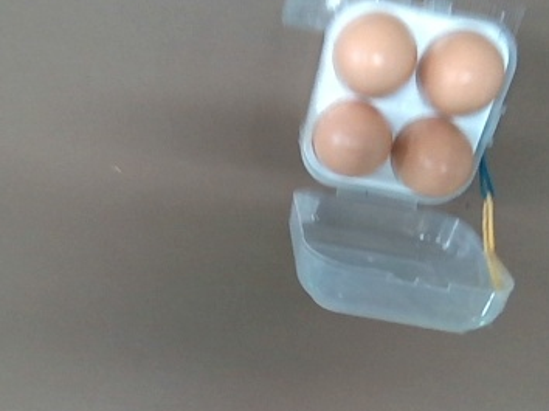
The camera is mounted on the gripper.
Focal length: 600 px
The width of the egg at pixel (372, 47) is 41 mm.
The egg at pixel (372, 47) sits 308 mm from the camera.
